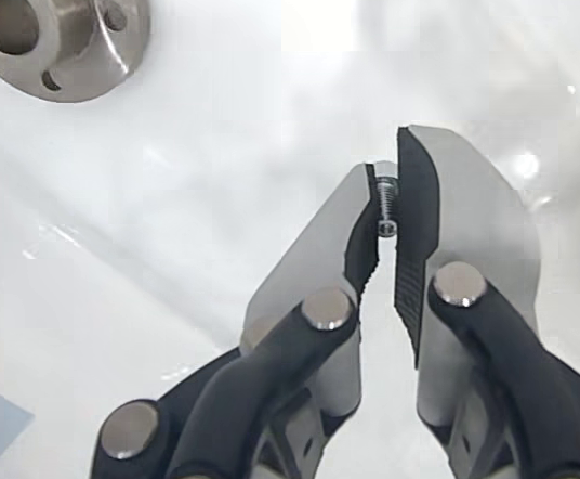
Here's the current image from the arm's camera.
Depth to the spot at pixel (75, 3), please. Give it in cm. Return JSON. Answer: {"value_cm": 14.6}
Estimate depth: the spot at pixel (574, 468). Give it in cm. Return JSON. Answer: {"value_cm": 6.3}
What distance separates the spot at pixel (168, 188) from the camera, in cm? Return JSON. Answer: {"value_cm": 20.0}
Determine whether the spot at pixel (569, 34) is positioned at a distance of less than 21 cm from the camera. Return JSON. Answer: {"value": true}
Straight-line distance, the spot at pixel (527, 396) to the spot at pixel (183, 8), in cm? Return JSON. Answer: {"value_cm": 14.5}
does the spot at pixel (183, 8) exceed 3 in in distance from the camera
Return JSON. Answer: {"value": true}
